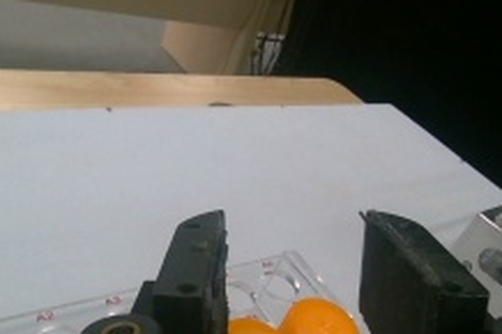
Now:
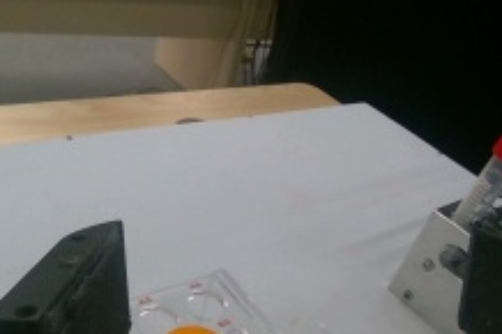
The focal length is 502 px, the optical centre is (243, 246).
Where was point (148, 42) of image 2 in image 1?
[156, 25]
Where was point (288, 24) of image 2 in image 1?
[304, 19]
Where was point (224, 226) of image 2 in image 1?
[263, 212]
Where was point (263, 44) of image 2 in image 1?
[273, 39]
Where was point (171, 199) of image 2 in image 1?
[211, 180]
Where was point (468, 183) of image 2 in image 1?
[490, 191]
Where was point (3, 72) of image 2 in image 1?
[8, 40]
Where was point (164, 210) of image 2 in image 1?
[205, 190]
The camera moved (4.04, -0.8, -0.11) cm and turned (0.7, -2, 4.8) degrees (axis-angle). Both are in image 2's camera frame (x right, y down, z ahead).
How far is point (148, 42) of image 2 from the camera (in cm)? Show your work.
Same point in image 1: (156, 25)
Lens distortion: small
Corrected for the turn = (156, 25) rotated by (-0.7, 2, -4.8) degrees = (157, 41)
Shift in x = 157 - 148 = 9 px, too small to triangulate
Depth by eye: about 246.7 cm
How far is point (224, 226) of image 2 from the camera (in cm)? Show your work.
Same point in image 1: (263, 212)
Lens distortion: small
Corrected for the turn = (263, 212) rotated by (-0.7, 2, -4.8) degrees = (278, 216)
Shift in x = 278 - 224 = 54 px
Pixels from centre = 278 - 243 = 35 px
Depth = (focal length * move right - pixels from centre * move ahead) / shift = (502 * 4.04 - 35 * (-0.11)) / 54 = (2028.08 - (-3.85)) / 54 = 2031.93 / 54 = 37.6 cm
